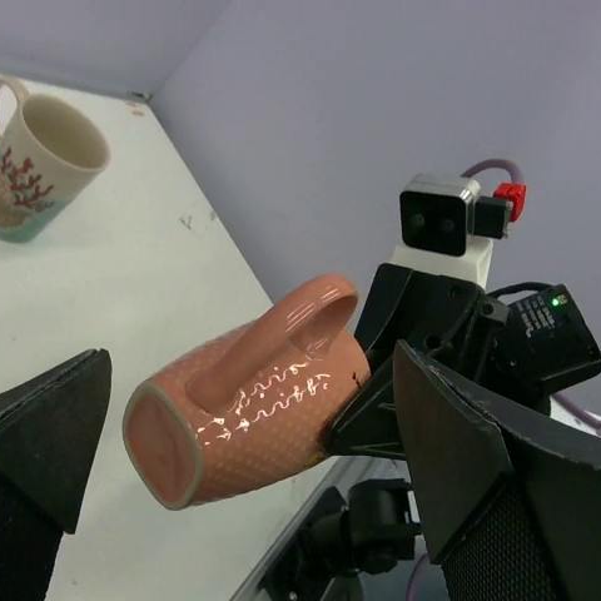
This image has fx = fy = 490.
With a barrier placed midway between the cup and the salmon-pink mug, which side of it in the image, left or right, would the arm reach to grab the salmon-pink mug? right
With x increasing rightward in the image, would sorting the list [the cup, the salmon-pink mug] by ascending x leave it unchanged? yes
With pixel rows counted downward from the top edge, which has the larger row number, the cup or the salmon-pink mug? the salmon-pink mug
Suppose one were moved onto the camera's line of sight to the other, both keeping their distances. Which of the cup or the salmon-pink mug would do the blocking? the salmon-pink mug
